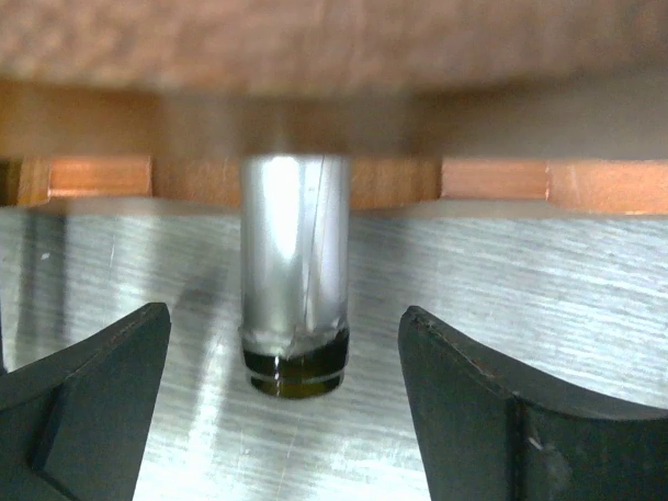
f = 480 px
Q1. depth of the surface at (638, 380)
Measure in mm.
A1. 168 millimeters

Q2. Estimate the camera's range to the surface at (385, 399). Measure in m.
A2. 0.160 meters

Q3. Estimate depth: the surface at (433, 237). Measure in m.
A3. 0.160 meters

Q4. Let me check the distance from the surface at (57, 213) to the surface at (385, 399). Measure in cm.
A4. 12.5 centimeters

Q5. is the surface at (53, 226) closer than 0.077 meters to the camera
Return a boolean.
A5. false

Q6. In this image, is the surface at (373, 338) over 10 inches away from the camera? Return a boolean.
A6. false

